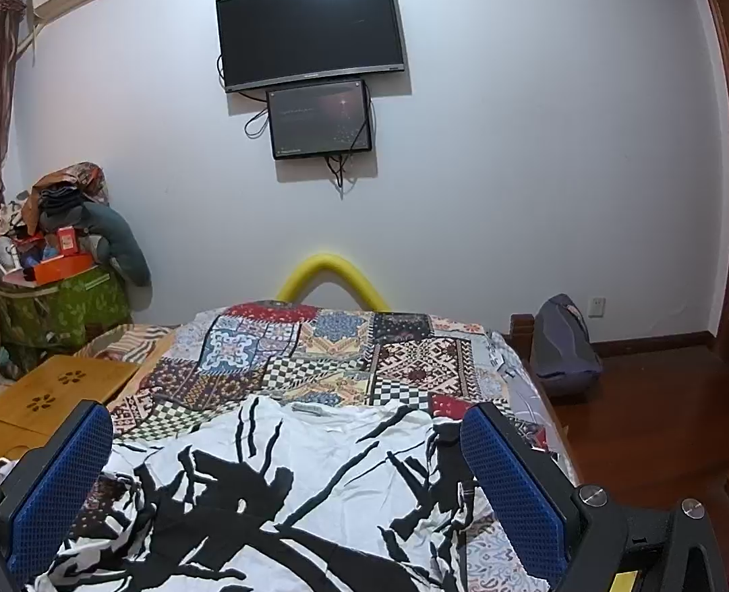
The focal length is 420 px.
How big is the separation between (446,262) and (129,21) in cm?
186.2

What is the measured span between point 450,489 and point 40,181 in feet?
6.624

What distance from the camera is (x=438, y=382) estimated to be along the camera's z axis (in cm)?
79.6

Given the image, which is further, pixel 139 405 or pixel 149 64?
pixel 149 64

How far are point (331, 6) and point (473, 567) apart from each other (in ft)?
5.741

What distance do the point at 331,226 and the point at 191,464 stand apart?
4.375 ft

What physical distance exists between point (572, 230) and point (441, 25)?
101.5 centimetres

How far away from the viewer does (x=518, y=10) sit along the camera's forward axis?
1.382 meters

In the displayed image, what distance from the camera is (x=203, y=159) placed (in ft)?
5.423

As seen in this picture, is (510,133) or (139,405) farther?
(510,133)

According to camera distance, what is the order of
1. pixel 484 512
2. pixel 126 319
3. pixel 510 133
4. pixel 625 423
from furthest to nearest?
pixel 126 319 > pixel 510 133 > pixel 625 423 > pixel 484 512

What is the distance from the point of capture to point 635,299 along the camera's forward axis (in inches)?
69.21

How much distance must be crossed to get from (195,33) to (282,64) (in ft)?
1.540

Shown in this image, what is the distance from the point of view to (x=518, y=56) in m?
1.454

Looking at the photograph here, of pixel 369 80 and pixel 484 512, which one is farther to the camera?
pixel 369 80

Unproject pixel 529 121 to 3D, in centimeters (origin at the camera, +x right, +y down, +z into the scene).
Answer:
(71.5, -71.0, 154.2)

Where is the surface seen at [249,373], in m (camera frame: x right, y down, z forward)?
(-0.238, 0.164, 0.846)

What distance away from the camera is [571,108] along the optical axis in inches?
59.33

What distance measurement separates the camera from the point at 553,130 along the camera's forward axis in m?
1.545

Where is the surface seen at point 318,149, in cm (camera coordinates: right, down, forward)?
(-16.5, -57.1, 155.1)

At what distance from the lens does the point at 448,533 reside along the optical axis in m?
0.380

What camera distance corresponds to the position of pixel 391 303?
1822 mm

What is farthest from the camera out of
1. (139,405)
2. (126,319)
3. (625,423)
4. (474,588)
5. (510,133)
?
(126,319)
